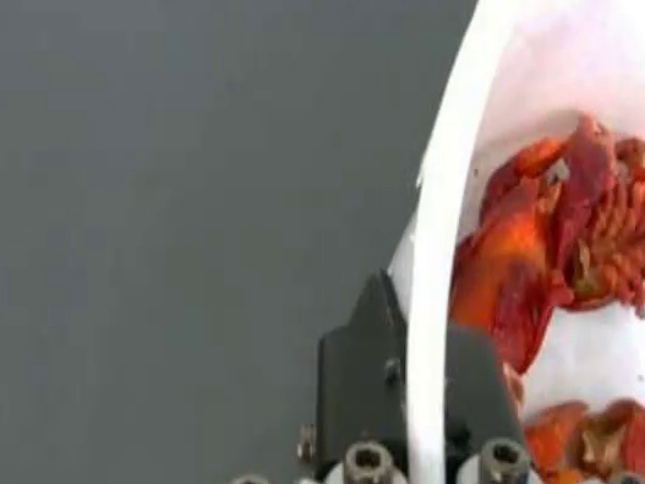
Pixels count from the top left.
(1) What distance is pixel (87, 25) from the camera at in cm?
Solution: About 34.4 centimeters.
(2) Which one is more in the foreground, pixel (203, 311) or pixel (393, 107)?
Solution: pixel (203, 311)
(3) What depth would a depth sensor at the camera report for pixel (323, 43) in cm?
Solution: Estimated at 38.1 centimeters.
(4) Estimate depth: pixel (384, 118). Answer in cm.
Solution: Approximately 36.8 centimeters.
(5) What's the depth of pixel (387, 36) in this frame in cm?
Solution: Looks like 39.7 centimeters.
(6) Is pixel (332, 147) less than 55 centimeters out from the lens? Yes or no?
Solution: Yes
